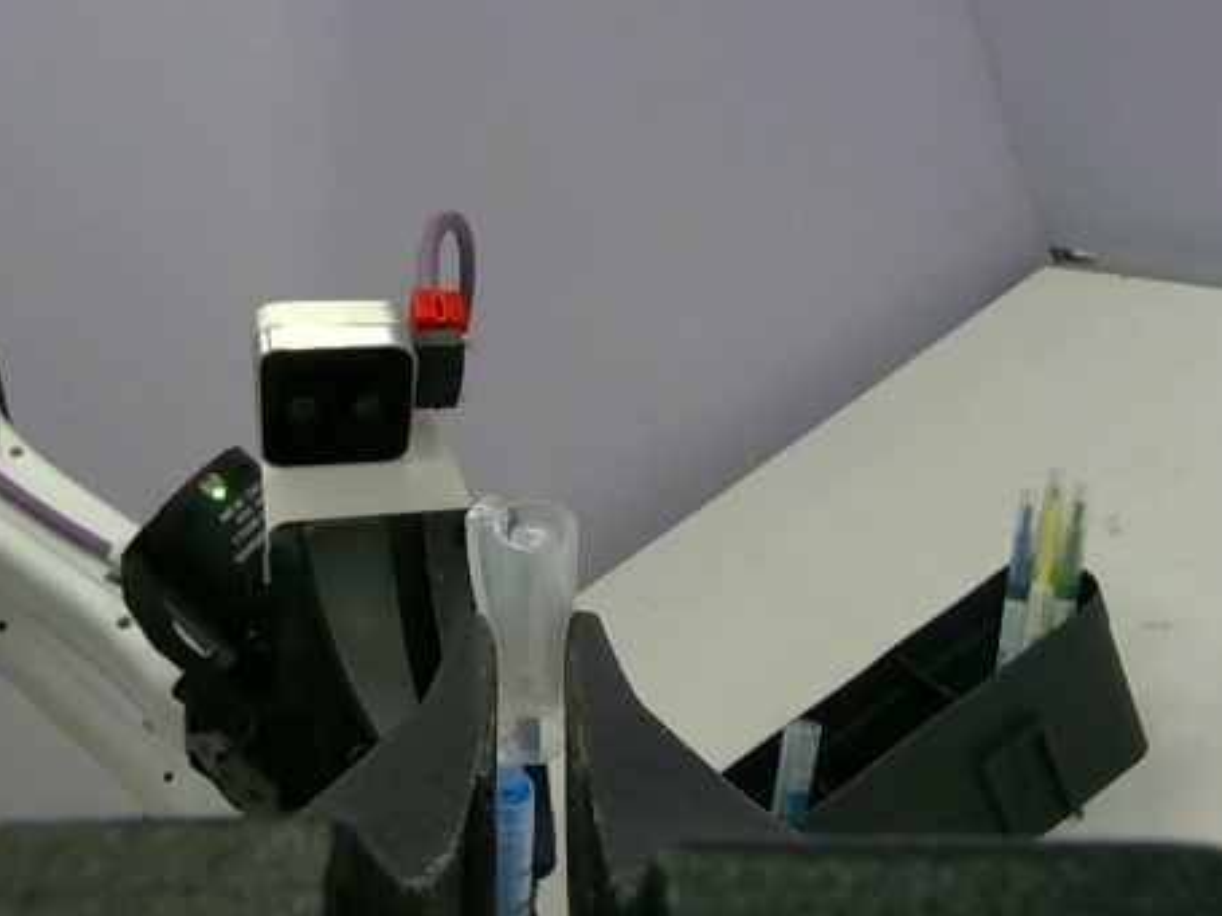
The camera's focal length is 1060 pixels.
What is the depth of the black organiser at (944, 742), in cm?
47.6
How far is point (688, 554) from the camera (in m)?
0.830
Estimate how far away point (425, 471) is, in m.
0.293
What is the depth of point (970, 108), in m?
0.906
